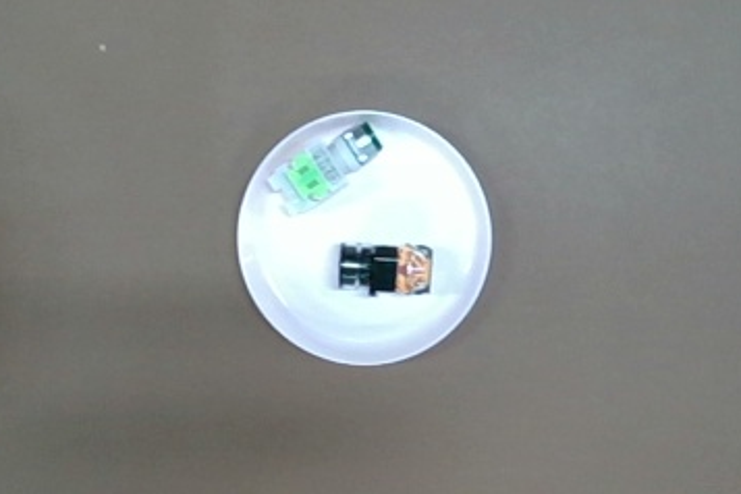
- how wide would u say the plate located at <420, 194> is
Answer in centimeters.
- About 18.6 centimeters.
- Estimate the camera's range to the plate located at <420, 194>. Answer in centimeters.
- About 59.3 centimeters.
